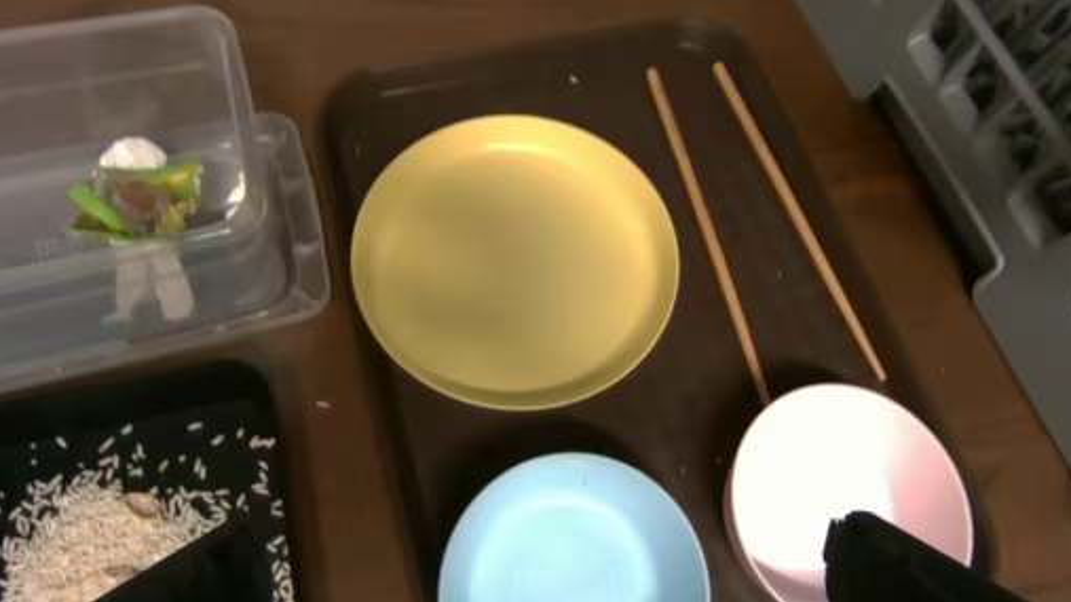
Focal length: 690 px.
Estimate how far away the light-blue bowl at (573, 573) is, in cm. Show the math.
True size ≈ 12.1 cm
Edge pixels: (442, 571), (706, 571)
Size in pixels = 706 - 442 = 264 px
Depth = focal length * true size / size in pixels = 690 * 12.1 / 264 = 31.6 cm
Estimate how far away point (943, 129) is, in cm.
42.1
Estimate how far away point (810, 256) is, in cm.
42.6
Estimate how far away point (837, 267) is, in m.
0.425
